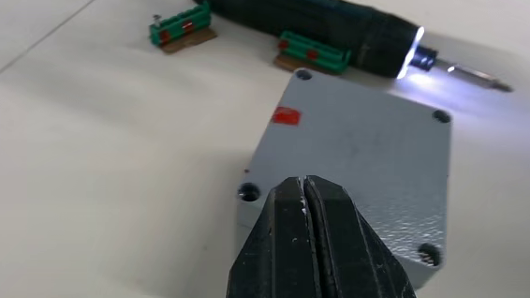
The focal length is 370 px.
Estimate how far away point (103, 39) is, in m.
0.268
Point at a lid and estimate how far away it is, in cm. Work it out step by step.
Pixel: (365, 150)
Edge pixels: (253, 153), (447, 200)
Apparent size = sqrt((447 - 253)^2 + (200 - 153)^2) = 200 px
Physical size: about 7.0 cm
Depth = focal length * physical size / apparent size = 370 * 7.0 / 200 = 12.9 cm
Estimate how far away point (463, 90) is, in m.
0.257
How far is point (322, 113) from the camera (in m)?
0.149
